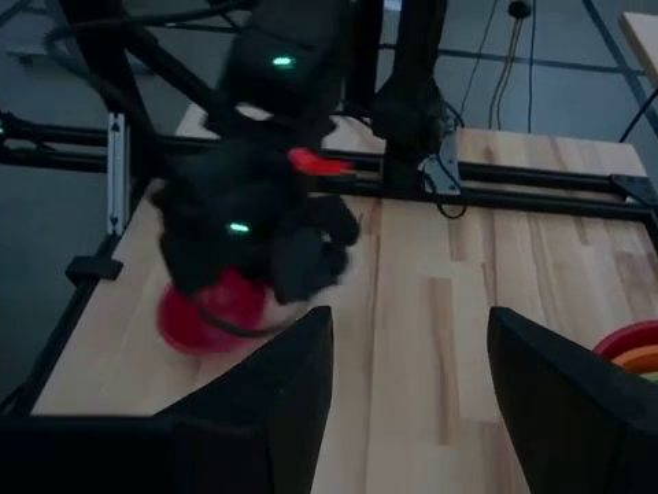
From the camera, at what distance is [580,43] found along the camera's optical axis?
8.429ft

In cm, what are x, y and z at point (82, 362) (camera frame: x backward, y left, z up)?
(-49.1, 26.1, -12.4)

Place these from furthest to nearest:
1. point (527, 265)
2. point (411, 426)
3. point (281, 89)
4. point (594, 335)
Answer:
point (527, 265) > point (594, 335) > point (411, 426) > point (281, 89)

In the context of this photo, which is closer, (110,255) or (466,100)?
(110,255)

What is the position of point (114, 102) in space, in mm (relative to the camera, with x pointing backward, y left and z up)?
(-562, 262, 177)

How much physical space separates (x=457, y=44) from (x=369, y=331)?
7.851ft

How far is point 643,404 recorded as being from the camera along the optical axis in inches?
2.24

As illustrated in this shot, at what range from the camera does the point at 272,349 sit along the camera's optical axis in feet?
0.266

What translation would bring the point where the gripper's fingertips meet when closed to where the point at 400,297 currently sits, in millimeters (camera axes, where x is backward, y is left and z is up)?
(-430, -69, -42)

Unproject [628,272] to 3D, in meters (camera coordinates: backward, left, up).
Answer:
(-0.556, -0.400, -0.034)

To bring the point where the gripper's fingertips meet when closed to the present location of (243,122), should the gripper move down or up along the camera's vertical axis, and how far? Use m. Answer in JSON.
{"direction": "up", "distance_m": 0.105}

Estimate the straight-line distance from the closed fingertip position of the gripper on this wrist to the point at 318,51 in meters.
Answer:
0.233

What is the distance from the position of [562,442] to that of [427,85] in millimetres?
510

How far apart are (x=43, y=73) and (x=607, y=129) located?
276.1cm

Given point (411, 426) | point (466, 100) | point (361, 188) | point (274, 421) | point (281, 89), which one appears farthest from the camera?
point (466, 100)

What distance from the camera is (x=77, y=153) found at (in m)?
0.666

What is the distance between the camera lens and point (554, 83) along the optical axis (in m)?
2.300

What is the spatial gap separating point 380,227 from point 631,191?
38.3 cm

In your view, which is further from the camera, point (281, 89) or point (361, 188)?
point (361, 188)

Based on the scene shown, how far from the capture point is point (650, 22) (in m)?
0.928

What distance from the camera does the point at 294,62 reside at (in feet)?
0.933

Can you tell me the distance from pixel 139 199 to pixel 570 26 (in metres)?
3.062

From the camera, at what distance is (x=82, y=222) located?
63.50 inches

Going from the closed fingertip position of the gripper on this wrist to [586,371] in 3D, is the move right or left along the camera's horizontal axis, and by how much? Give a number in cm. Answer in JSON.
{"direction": "right", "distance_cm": 2.2}

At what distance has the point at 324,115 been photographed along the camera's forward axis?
1.056ft

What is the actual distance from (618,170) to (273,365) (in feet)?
2.546
